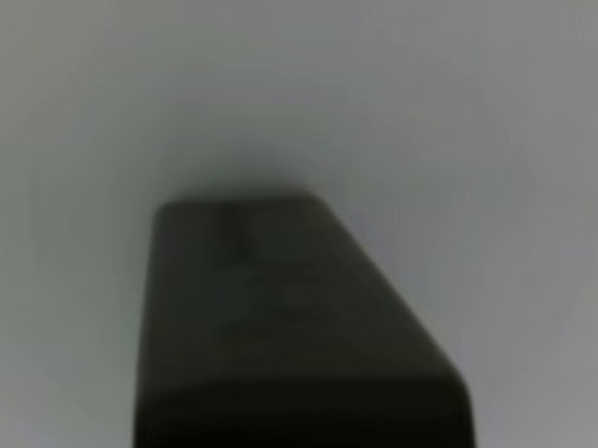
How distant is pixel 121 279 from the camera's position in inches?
6.51

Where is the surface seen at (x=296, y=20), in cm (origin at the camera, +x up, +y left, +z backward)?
(3.0, 0.0, -16.2)

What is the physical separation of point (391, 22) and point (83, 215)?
2.13 inches

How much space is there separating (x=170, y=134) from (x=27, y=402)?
47 millimetres

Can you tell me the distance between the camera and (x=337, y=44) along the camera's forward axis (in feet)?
0.54

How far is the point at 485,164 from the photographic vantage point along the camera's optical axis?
0.17 metres

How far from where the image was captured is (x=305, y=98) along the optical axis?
0.17 metres

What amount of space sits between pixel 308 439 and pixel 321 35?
8.2 cm

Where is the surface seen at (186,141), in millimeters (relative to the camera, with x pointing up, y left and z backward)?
(12, 17, -163)

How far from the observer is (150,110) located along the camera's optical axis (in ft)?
0.53

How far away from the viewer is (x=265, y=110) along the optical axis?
16.4 cm

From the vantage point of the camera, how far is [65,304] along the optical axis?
0.539 feet

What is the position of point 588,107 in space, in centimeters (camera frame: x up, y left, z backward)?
(1.8, -4.4, -17.2)

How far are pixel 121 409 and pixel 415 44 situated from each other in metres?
0.07

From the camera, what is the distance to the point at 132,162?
16.2 cm

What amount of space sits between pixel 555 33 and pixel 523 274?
3.8 cm

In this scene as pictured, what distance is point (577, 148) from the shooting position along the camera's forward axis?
173mm

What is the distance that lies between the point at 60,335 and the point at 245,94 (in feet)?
0.15
